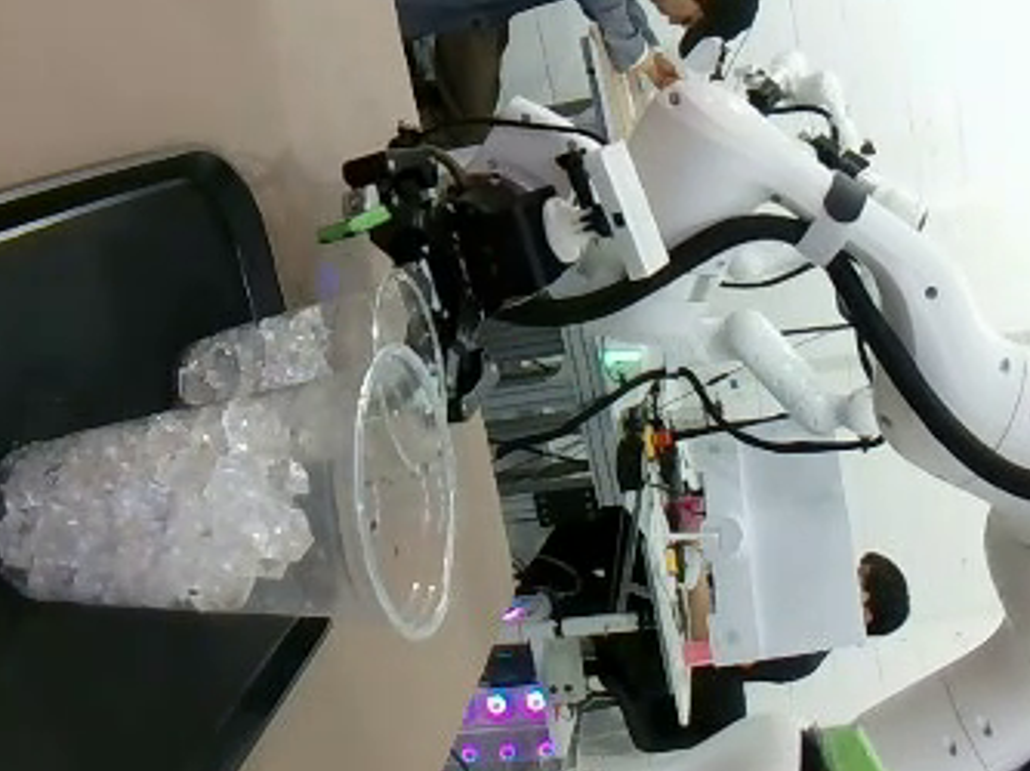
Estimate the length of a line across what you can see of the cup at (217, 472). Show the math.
Real size ≈ 15.4 cm
Opposite edges: (18, 452), (450, 496)
Size in the image = √((450 − 18)² + (496 − 452)²) = 434 px
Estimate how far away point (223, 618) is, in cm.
53.0
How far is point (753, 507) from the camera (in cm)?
263.4
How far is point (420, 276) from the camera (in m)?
0.59
